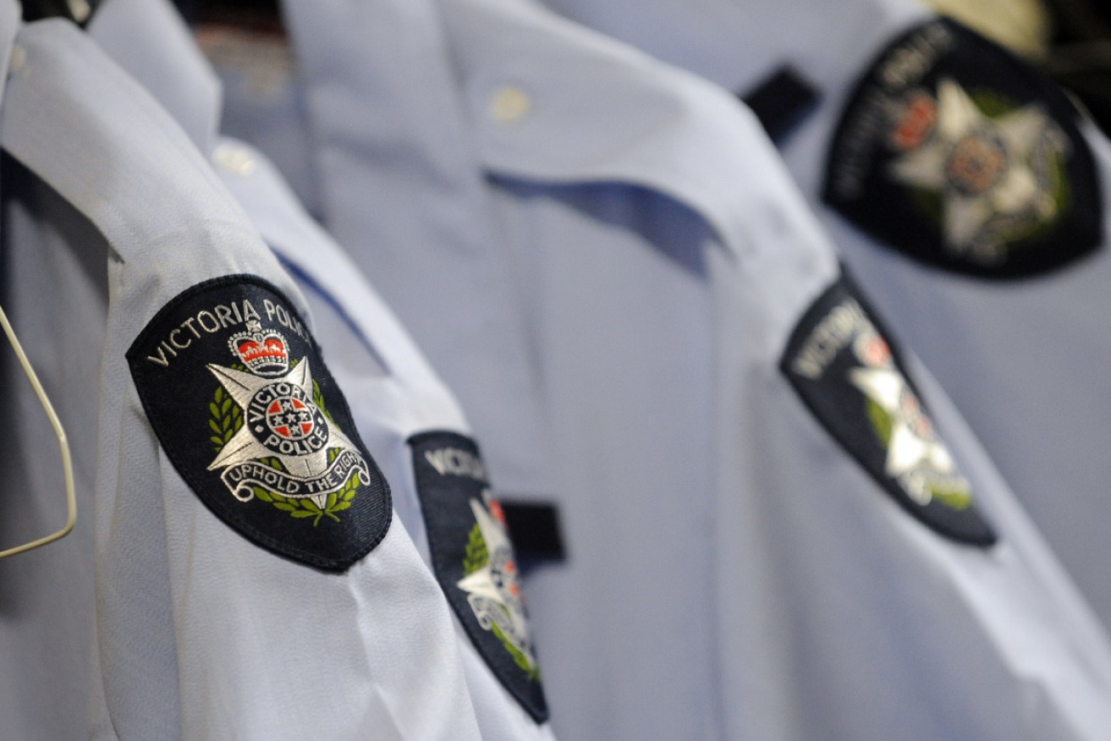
**Estimate how far from the lens the embroidered badge located at (260, 422) is.
a: 0.791 meters
b: 0.256 meters
c: 1.390 meters
d: 0.450 meters**
d

**Does point (151, 400) fall at a range of less than 0.8 meters from the camera?
a: No
b: Yes**
b

**I'd like the distance from the camera to point (528, 155).
a: 0.668 meters
b: 0.465 meters
c: 0.962 meters**
a

**Less than 0.9 meters from the camera: is that where point (616, 73) is?
a: No
b: Yes**
b

**Report the point-to-point distance between point (868, 502) and the embroidered badge located at (260, 422).
a: 0.250 meters
b: 0.125 meters**
a

